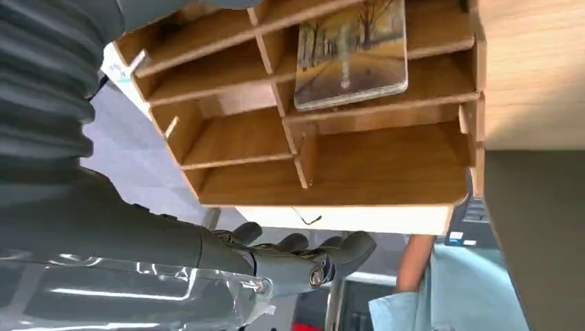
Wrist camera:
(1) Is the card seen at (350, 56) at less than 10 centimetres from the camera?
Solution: Nope
